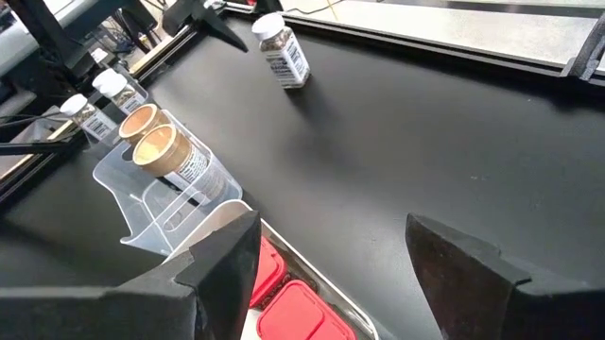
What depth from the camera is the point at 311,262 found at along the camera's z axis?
31.6 centimetres

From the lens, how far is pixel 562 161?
0.275 meters

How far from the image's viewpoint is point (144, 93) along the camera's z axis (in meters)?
0.548

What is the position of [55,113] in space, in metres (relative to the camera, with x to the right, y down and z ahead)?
(-0.670, -0.160, 0.804)

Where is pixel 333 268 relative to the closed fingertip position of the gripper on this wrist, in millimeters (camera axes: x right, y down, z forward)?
(15, 76, 194)

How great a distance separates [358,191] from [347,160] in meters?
0.049

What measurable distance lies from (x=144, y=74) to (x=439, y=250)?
86.3 cm

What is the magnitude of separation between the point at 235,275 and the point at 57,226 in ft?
2.110

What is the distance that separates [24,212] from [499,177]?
2.774 ft

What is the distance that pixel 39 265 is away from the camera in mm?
499

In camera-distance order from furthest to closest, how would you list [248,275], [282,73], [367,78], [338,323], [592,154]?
1. [282,73]
2. [367,78]
3. [592,154]
4. [338,323]
5. [248,275]

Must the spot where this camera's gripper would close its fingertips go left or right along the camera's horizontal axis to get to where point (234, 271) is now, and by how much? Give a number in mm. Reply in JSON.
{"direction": "left", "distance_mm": 29}

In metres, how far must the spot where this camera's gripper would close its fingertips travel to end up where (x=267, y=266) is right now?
0.140

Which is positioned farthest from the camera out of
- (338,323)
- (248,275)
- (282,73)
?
(282,73)

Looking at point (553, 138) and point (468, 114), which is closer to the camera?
point (553, 138)

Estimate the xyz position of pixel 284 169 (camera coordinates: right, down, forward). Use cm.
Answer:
(-3.0, -0.6, 40.7)

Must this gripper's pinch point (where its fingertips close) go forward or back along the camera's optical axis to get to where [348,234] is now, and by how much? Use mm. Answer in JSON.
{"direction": "forward", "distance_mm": 209}

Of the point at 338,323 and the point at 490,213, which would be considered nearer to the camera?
the point at 338,323

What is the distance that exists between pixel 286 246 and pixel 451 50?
1.116 ft

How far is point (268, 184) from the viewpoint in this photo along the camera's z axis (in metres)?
0.403

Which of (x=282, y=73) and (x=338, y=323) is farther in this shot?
(x=282, y=73)

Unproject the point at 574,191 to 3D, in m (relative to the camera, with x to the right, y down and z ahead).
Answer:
(0.228, 0.015, 0.258)

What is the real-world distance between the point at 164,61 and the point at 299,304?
2.513 ft

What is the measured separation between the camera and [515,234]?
0.257 metres

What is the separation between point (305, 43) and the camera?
57.1 centimetres

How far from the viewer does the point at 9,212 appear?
64.7 cm

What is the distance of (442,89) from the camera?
1.243ft
